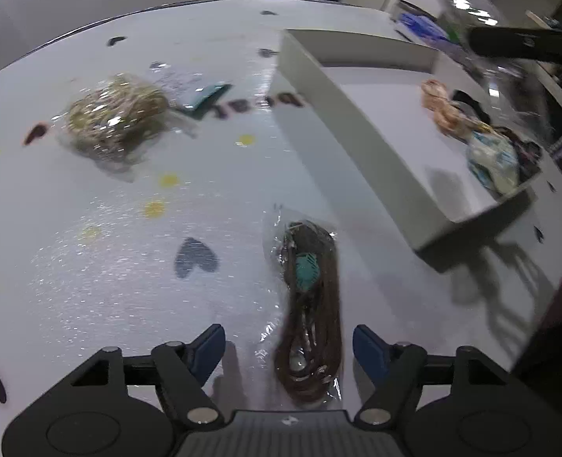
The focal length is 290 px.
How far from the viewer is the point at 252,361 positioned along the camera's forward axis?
0.163 m

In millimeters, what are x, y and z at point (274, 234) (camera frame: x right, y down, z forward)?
(-4, 4, 208)

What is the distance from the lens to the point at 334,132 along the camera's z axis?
0.880 ft

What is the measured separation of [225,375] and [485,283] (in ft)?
0.808

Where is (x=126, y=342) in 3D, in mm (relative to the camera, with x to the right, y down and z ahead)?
(-96, 67, 152)

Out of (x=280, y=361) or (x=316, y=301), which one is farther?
(x=316, y=301)

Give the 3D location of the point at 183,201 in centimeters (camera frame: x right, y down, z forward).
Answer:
(-7.1, -2.1, 20.6)

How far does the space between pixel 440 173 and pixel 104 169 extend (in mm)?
325

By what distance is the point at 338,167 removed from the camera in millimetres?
252

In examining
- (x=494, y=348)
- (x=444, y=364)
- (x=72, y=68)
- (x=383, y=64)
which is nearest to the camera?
(x=444, y=364)

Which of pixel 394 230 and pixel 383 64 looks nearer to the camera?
pixel 394 230

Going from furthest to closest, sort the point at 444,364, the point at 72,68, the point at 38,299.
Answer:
the point at 72,68 > the point at 38,299 > the point at 444,364

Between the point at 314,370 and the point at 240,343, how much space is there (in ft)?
0.163

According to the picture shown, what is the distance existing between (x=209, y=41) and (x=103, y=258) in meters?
0.311

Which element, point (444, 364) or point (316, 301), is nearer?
point (444, 364)

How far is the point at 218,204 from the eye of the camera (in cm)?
21.0

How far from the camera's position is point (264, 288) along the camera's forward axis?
187 millimetres

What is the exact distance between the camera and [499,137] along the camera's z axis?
0.908 ft

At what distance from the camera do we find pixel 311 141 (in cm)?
26.1

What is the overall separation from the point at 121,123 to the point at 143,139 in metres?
0.030

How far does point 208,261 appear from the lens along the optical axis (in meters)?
0.188

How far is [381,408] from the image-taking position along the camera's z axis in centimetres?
5.6

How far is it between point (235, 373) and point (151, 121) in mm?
221
